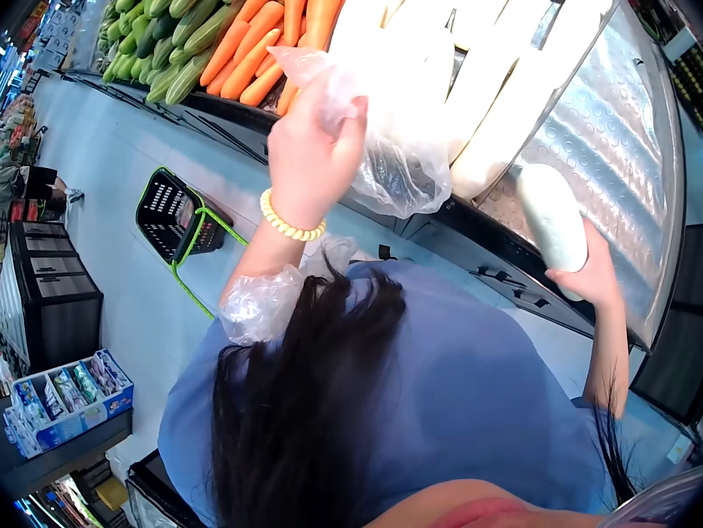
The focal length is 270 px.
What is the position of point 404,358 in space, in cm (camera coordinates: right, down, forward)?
(3.8, 6.8, 18.2)

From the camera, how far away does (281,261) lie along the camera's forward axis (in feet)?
0.808

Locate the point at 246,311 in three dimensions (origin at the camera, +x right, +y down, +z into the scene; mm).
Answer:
(-89, 41, 215)

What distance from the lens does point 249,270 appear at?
258 mm

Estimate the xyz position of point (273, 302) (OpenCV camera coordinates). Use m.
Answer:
(-0.067, 0.033, 0.224)

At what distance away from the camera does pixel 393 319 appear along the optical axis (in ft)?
0.695

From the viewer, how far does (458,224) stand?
512 millimetres

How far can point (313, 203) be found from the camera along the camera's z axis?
209 millimetres

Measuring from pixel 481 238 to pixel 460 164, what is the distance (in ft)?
0.583

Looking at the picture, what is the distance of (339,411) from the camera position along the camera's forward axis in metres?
0.147

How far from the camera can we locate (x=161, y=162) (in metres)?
1.602

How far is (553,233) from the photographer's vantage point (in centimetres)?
22.5

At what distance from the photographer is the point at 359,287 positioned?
249mm
